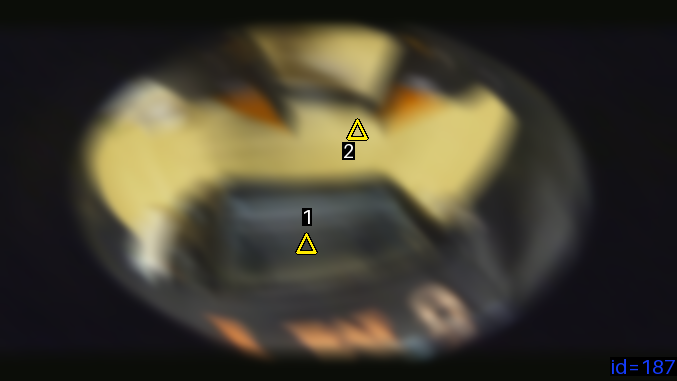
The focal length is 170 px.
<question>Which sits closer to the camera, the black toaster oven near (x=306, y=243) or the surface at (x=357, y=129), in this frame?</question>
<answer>surface at (x=357, y=129)</answer>
